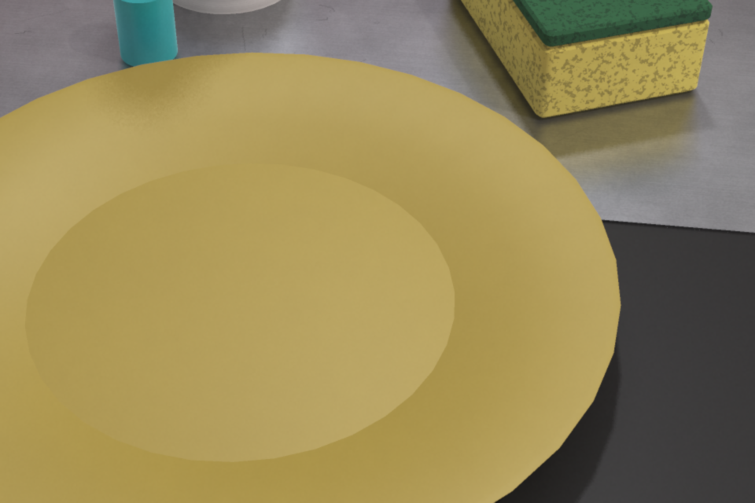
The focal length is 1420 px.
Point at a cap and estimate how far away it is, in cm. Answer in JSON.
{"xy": [145, 31], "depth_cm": 53.4}
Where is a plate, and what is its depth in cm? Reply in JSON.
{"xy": [289, 289], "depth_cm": 44.8}
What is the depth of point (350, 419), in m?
0.408
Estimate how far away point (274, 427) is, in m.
0.406
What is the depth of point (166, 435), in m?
0.403
